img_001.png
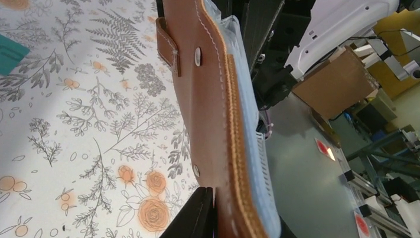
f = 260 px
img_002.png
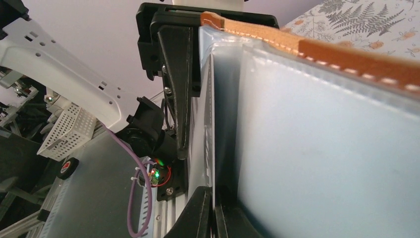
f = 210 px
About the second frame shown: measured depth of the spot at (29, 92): 311.7 cm
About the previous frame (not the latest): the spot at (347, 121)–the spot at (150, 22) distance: 487.5 cm
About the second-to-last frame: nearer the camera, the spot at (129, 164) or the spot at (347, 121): the spot at (129, 164)
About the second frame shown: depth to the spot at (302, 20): 54.4 cm
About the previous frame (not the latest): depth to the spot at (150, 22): 53.4 cm
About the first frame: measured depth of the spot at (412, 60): 74.6 cm
